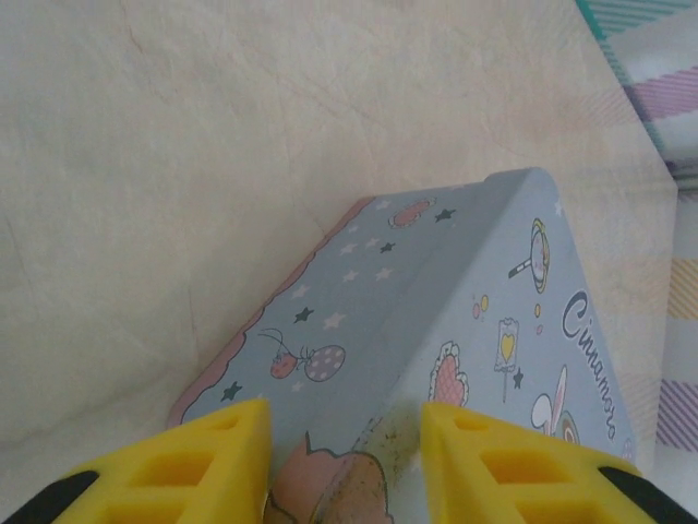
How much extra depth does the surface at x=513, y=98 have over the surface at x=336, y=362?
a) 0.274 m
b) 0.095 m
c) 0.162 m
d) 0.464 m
c) 0.162 m
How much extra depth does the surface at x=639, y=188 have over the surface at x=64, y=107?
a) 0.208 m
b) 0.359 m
b) 0.359 m
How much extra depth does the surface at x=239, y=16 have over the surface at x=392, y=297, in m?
0.024 m.
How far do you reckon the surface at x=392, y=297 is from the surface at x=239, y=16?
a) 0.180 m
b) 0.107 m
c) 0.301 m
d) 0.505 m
b) 0.107 m
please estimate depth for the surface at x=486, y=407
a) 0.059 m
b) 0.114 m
b) 0.114 m
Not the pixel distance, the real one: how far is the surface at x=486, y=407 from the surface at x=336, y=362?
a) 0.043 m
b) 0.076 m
a) 0.043 m
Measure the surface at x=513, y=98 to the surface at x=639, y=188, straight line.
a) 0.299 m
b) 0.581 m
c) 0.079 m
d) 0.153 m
a) 0.299 m
